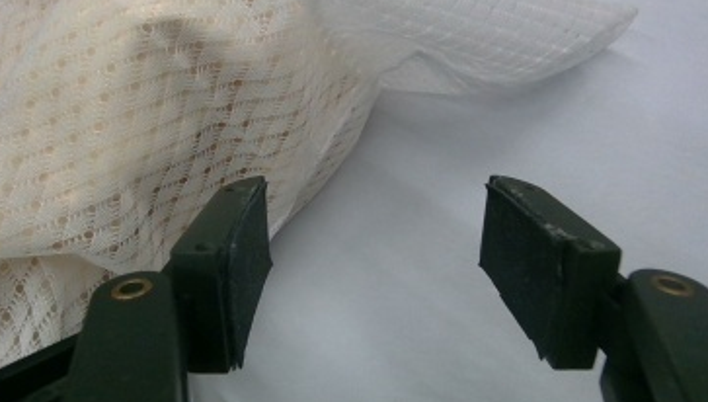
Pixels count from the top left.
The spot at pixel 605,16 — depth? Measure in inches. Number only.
7.6
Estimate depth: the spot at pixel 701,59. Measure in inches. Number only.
7.4
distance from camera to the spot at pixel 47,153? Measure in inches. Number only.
4.5
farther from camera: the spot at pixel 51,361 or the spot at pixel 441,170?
spot at pixel 441,170
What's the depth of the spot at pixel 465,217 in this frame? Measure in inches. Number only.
7.0
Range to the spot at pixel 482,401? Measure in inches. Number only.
5.8
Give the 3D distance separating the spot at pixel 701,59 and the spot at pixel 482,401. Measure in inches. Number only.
7.0
